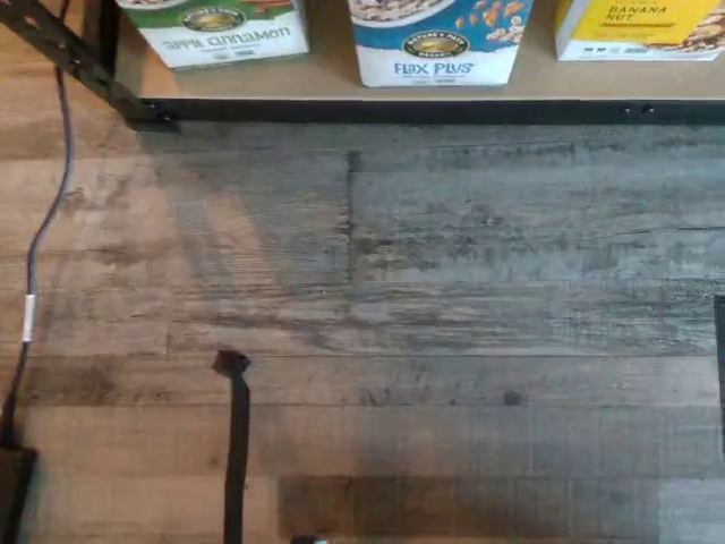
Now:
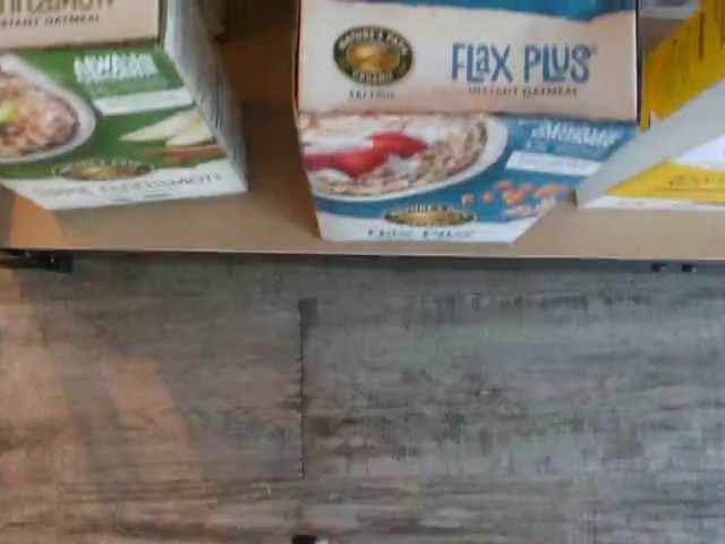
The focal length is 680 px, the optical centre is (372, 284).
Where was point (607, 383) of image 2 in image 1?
[589, 212]
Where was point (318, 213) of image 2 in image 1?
[358, 47]
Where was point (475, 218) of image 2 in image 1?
[468, 45]
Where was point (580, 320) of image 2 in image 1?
[568, 164]
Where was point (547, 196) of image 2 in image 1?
[514, 15]
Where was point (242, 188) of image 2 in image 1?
[305, 48]
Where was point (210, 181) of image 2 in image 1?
[283, 36]
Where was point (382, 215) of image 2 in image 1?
[402, 45]
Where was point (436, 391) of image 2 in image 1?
[452, 220]
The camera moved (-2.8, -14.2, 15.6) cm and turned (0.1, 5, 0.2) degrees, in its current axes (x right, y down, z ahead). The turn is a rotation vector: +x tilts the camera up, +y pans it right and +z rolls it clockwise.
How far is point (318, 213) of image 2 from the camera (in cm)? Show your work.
Match in image 1: (358, 47)
Lens distortion: small
Without the rotation = (358, 47) rotated by (-0.1, -5, -0.2) degrees = (298, 47)
Disparity in y = 47 - 213 = -166 px
Pixels from centre = 47 - 284 = -237 px
Depth = (focal length × move down - pixels from centre × move ahead) / disparity = (680 × (-14.2) - (-237) × 15.6) / (-166) = (-9656 - (-3697.2)) / (-166) = -5958.8 / (-166) = 35.9 cm
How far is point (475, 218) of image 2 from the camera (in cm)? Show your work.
Match in image 1: (468, 45)
Lens distortion: small
Without the rotation = (468, 45) rotated by (-0.1, -5, -0.2) degrees = (407, 48)
Disparity in y = 48 - 218 = -170 px
Pixels from centre = 48 - 284 = -236 px
Depth = (focal length × move down - pixels from centre × move ahead) / disparity = (680 × (-14.2) - (-236) × 15.6) / (-170) = (-9656 - (-3681.6)) / (-170) = -5974.4 / (-170) = 35.1 cm
